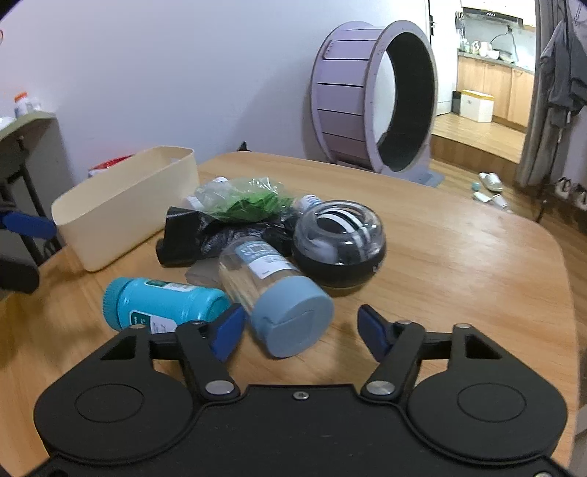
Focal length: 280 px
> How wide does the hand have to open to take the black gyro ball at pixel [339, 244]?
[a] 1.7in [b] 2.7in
b
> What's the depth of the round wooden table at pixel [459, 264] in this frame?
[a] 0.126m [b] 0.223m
b
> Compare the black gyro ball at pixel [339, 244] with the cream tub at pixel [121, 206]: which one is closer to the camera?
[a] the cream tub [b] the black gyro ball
b
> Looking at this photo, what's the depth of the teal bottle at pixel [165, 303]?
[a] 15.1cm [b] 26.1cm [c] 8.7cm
a
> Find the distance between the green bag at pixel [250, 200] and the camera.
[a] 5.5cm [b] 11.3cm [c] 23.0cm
c
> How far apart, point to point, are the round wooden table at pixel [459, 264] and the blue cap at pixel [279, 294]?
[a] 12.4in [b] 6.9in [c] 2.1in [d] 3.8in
b
